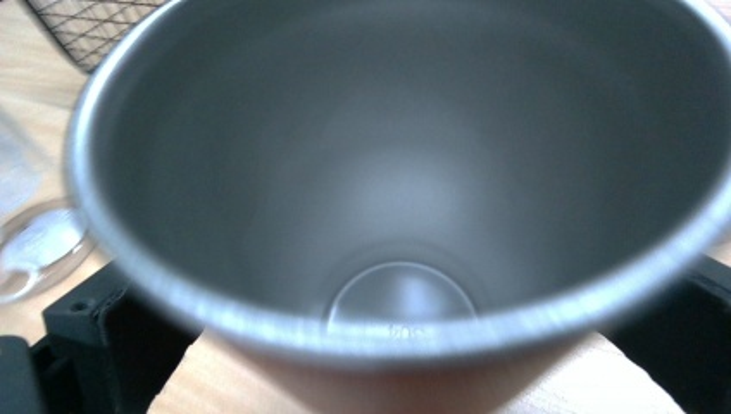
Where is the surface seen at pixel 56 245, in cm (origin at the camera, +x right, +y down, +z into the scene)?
(-17.4, 2.2, 21.0)

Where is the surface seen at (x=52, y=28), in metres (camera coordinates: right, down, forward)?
(-0.223, -0.127, 0.266)

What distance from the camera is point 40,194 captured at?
231mm

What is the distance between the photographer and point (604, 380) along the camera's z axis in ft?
0.448

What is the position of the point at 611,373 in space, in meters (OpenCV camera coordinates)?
(0.091, 0.062, 0.138)

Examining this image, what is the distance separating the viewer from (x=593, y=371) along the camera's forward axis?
0.139 metres

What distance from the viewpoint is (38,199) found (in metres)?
0.229

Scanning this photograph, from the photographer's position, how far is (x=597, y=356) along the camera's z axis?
14.2cm

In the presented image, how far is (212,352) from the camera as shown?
167mm

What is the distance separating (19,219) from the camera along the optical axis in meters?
0.222

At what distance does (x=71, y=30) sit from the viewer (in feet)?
0.899

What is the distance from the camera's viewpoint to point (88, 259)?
0.208 meters

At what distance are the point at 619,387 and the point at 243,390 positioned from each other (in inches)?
5.72

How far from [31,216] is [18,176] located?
0.029 m
